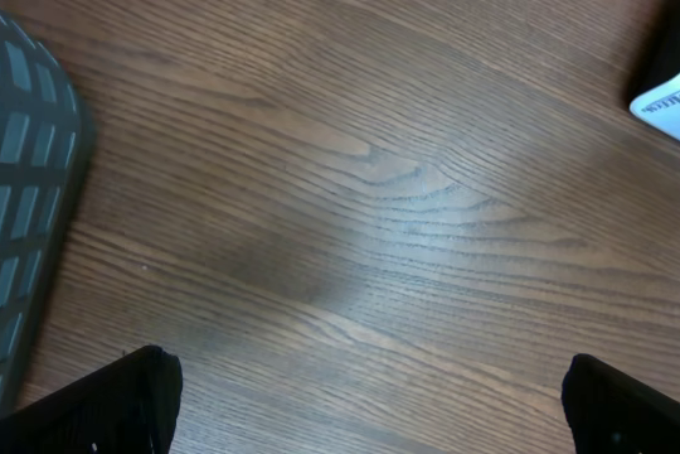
**Question:** Is the grey basket located at x=29, y=133 right of the gripper or left of it?
**Answer:** left

**Question:** If the hand keeps moving straight where it points, how far until the fingertips are level with the grey basket located at x=29, y=133? (Unit: centimetres)
**Answer:** 11.3 cm

